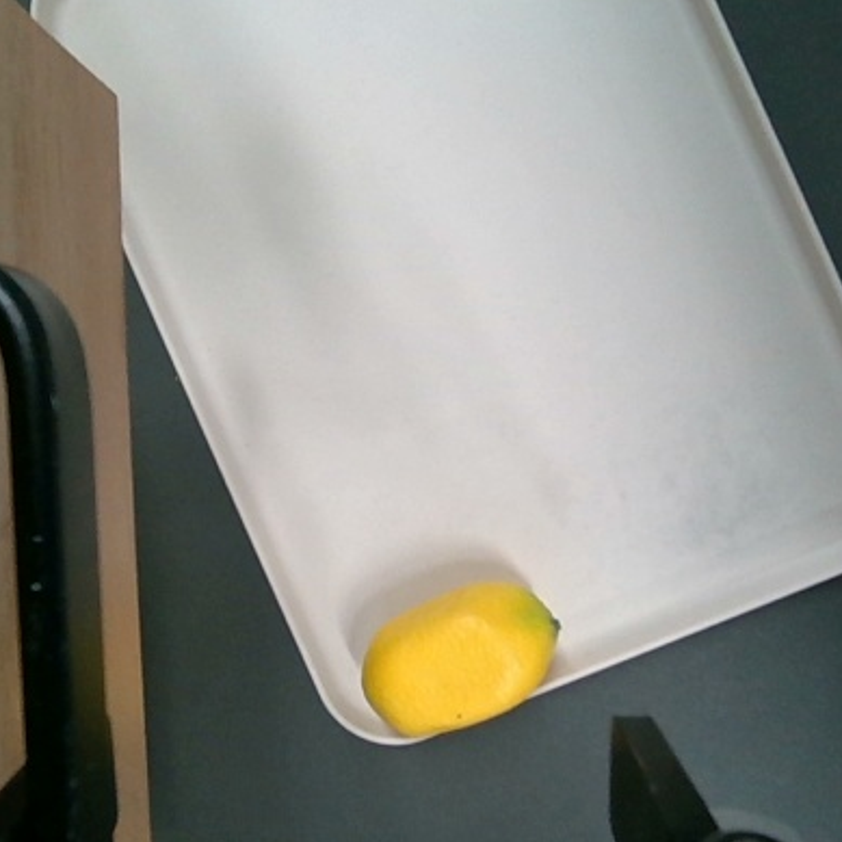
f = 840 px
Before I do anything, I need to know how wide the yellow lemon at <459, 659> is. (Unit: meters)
Looks like 0.052 m.
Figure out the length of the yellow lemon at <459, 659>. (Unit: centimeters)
Approximately 8.1 cm.
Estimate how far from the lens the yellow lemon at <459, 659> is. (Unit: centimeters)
Approximately 32.6 cm.
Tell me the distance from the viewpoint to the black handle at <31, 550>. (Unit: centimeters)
Roughly 10.8 cm from the viewpoint.
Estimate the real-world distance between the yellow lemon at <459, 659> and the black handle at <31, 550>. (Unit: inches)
It's about 9.4 in.
